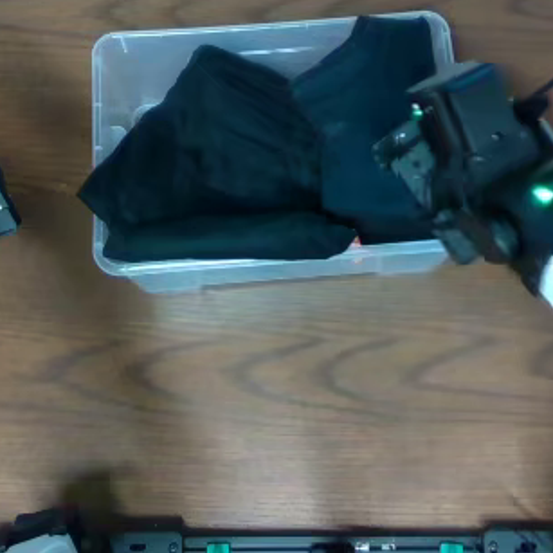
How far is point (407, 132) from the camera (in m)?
0.68
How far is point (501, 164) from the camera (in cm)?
54.1
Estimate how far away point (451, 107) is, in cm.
53.9
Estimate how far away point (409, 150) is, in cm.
65.9
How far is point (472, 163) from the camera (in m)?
0.54
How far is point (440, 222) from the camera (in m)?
0.67
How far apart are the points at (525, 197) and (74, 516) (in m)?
0.48
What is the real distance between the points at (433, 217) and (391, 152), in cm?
6.5
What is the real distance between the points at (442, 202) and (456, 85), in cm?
11.8
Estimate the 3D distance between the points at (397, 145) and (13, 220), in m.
0.31
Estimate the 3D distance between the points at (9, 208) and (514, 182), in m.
0.36
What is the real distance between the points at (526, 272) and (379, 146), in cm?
20.6
